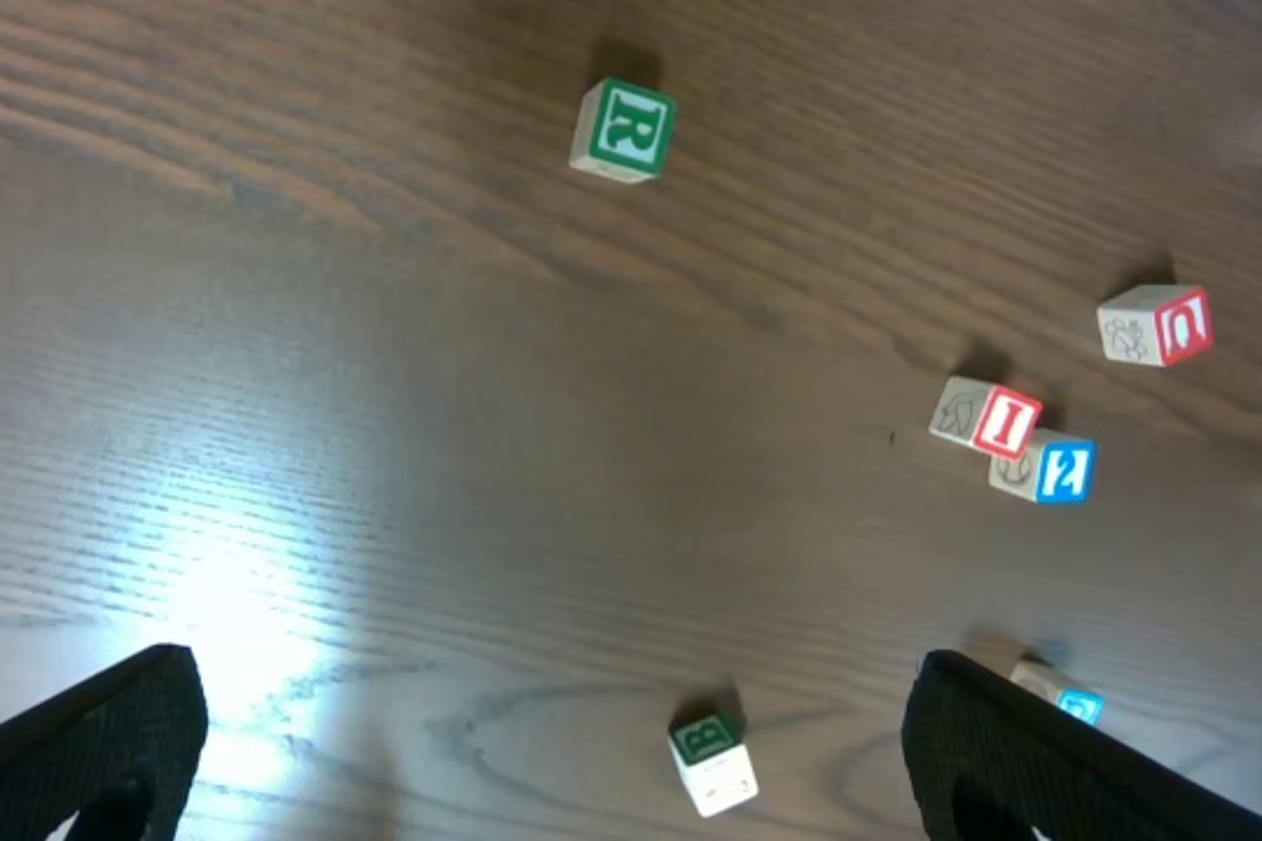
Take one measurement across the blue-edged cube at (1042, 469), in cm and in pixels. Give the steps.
Real span ≈ 3.3 cm
Opposite edges: (1036, 500), (1050, 431)
Span in pixels = √((1050 - 1036)² + (500 - 431)²) = 70 px
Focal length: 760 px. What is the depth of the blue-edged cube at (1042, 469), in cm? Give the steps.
Distance from the camera = focal length × real span / span in pixels = 760 × 3.3 / 70 = 35.8 cm
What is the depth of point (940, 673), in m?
0.09
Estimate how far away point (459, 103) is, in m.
0.30
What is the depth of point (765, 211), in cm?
33.5
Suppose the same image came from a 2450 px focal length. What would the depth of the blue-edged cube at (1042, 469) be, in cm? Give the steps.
Distance from the camera = focal length × real span / span in pixels = 2450 × 3.3 / 70 = 115.5 cm
